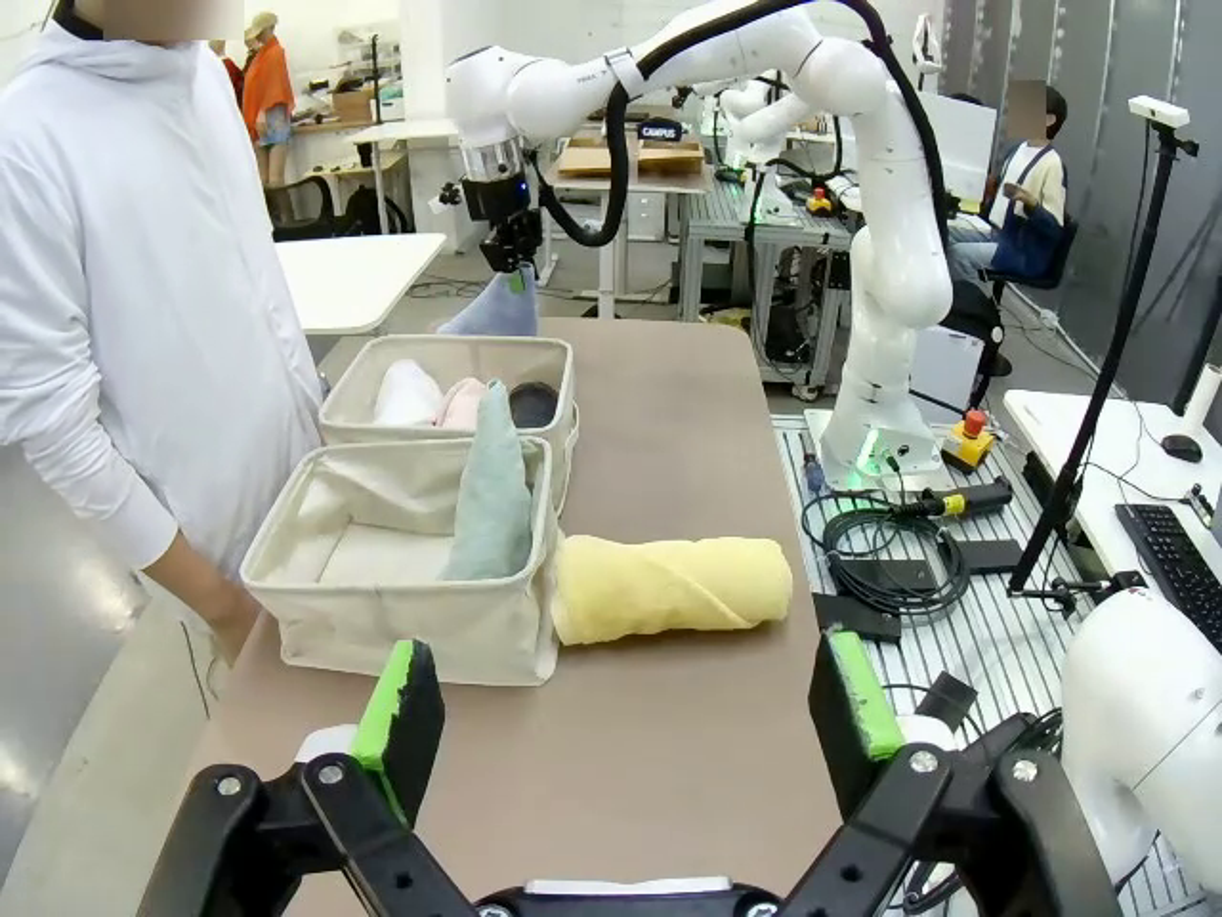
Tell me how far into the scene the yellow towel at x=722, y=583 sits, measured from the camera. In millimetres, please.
641 millimetres

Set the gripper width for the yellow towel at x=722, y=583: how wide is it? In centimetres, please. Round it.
8 centimetres

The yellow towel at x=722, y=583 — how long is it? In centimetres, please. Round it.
22 centimetres

